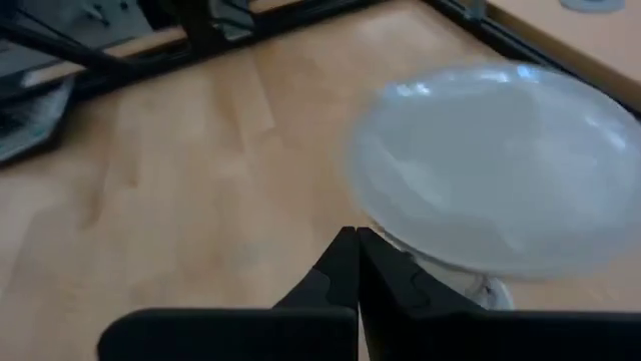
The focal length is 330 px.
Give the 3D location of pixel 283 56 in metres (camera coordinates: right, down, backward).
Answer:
(-0.061, -0.190, -0.495)

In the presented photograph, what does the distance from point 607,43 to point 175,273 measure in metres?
0.535

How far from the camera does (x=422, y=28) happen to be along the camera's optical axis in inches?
18.80

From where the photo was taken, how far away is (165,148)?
40.4 centimetres

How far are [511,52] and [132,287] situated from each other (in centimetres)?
47.7

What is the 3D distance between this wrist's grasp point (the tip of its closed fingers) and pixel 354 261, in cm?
3.0

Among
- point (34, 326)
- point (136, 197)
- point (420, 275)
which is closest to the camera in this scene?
point (420, 275)

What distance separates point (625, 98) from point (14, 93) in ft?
2.746

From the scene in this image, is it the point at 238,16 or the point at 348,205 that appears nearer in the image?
the point at 348,205

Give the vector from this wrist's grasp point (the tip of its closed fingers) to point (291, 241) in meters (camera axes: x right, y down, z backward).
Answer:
(-0.039, 0.033, -0.181)

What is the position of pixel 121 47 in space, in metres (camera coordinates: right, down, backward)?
(-0.370, -0.246, -0.592)

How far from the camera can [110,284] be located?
0.966 ft

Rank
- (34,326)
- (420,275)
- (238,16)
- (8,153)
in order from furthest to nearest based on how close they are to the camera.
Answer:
(238,16) > (8,153) > (34,326) > (420,275)

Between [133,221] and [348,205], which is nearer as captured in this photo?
[348,205]

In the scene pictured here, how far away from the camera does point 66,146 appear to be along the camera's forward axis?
44.3 centimetres

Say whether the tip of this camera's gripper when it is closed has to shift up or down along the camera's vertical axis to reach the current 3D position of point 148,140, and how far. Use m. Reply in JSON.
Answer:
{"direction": "up", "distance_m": 0.072}

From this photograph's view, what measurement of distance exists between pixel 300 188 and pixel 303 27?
0.340 m

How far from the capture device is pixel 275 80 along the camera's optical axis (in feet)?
1.499

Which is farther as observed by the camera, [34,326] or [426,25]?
[426,25]

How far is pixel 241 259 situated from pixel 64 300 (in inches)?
6.55

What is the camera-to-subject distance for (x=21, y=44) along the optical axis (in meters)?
0.447

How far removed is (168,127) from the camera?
16.98 inches

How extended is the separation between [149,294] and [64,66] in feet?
1.846

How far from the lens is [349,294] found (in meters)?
0.064

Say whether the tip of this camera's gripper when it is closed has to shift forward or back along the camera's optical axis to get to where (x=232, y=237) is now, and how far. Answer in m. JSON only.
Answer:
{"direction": "forward", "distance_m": 0.195}

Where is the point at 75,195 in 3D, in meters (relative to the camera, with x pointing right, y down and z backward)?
(-0.291, 0.014, -0.379)

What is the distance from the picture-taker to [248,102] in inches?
17.11
